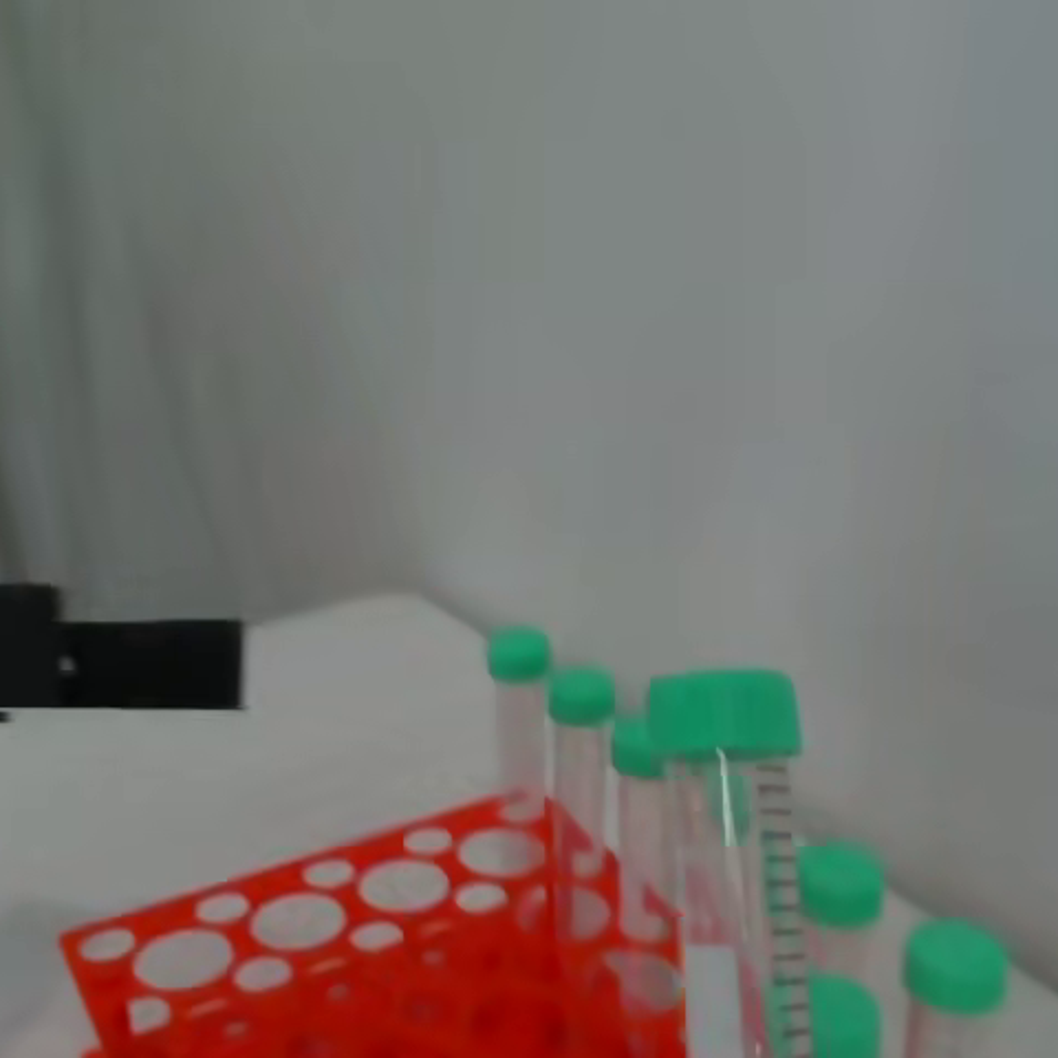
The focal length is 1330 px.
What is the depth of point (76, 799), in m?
0.57
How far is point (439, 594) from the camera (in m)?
0.75
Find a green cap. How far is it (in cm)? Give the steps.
Pixel: (955, 959)
Endpoints: (956, 920), (956, 1012)
Span in the image = 1012 - 920 = 92 px
Real span ≈ 1.9 cm
Distance from the camera = focal length * real span / span in the image = 1330 * 1.9 / 92 = 27.5 cm
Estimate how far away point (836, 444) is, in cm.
48.8
